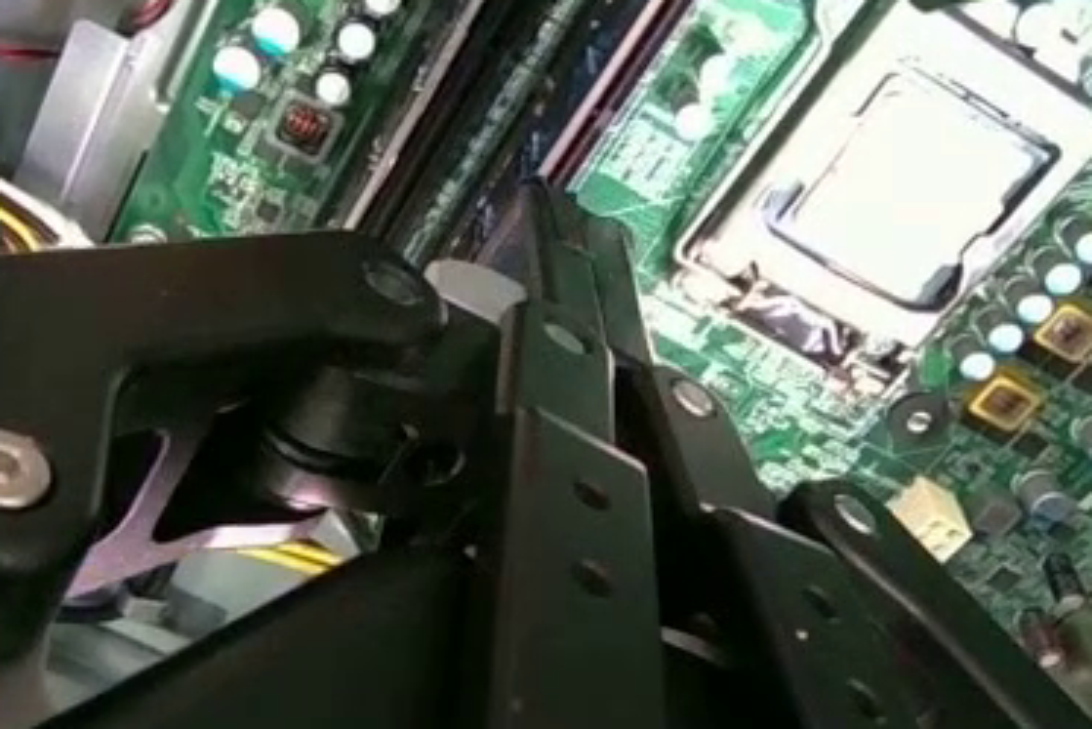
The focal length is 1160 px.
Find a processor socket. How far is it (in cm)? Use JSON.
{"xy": [917, 150], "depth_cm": 19.8}
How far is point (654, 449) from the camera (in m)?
0.12
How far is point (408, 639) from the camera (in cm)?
7.9
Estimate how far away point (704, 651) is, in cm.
9.3
